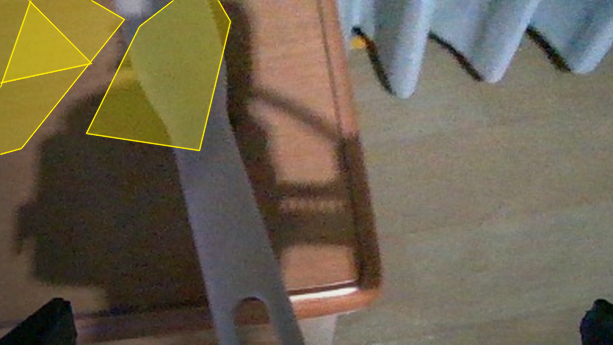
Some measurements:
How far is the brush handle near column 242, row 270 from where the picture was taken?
19.6 centimeters

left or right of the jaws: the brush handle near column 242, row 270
left

